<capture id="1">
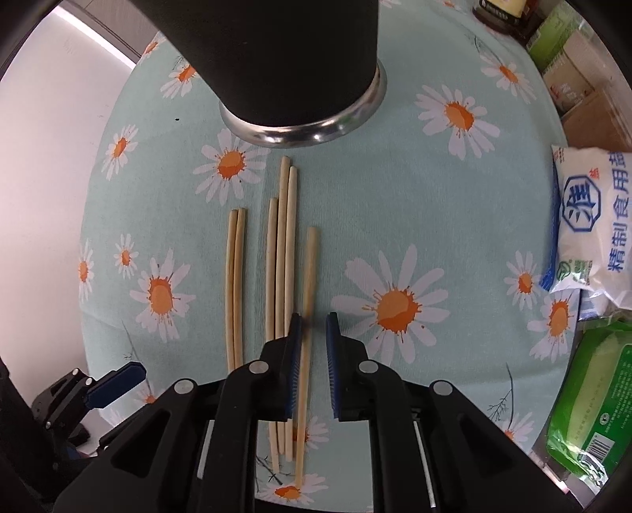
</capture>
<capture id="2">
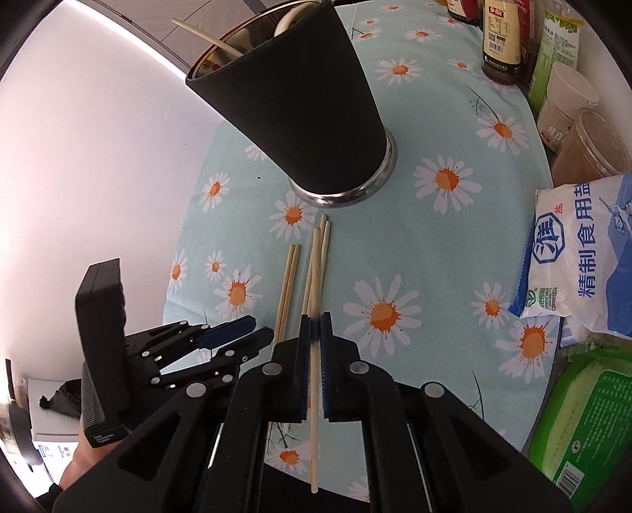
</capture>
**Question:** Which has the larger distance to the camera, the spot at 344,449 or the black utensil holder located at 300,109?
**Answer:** spot at 344,449

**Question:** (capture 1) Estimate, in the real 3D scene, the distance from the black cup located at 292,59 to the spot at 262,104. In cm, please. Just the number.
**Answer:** 3.6

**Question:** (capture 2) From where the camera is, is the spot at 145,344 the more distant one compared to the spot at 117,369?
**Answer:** yes

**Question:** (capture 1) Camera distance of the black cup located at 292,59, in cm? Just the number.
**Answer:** 7.3

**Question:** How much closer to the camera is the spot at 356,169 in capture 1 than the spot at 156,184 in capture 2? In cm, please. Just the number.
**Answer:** 106.4

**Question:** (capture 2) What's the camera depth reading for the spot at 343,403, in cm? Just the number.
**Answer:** 6.8

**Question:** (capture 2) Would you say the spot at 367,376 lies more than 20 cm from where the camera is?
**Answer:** no

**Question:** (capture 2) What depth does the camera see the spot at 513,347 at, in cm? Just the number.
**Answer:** 13.4

